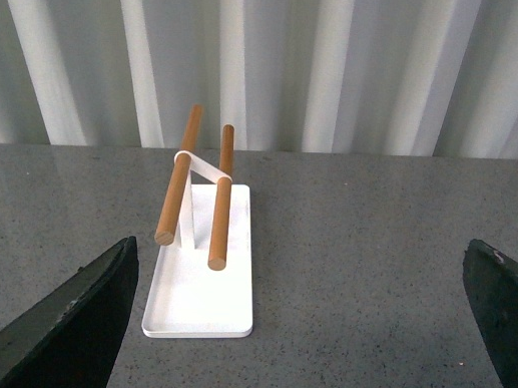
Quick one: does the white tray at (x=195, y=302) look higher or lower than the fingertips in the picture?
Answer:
lower
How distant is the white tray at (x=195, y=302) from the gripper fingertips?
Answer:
approx. 34.3 centimeters
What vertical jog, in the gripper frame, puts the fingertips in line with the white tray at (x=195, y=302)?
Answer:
25.7 centimeters down
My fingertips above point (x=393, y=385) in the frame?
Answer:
yes
